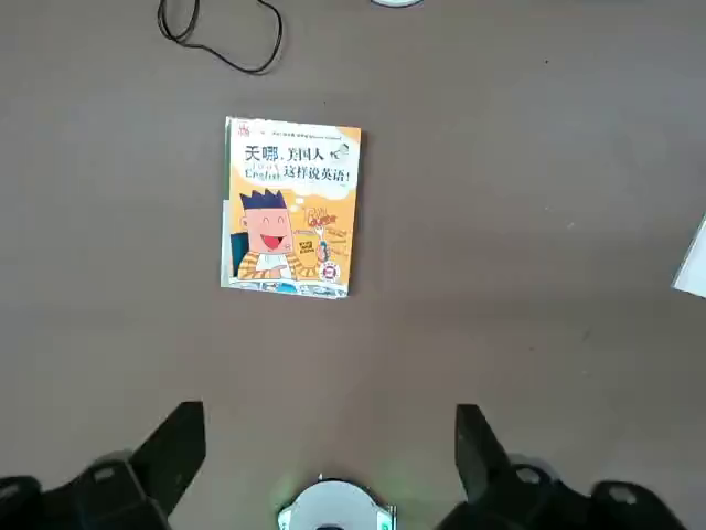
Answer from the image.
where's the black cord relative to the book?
The black cord is lying above the book in the picture, on the same surface.
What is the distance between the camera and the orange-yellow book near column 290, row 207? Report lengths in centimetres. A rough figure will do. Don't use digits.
Sixty centimetres.
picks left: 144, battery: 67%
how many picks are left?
There are 144 picks left.
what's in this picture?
A book with an orange and white cartoon cover lies on a plain grey-brown surface, with a black cord at the top and black gripper parts and a white device along the bottom edge.
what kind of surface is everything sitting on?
a plain grey-brown flat surface
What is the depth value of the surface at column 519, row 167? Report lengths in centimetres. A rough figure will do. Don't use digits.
Sixty centimetres.
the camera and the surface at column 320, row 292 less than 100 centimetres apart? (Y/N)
Y.
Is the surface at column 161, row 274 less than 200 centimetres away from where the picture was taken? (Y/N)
Y.
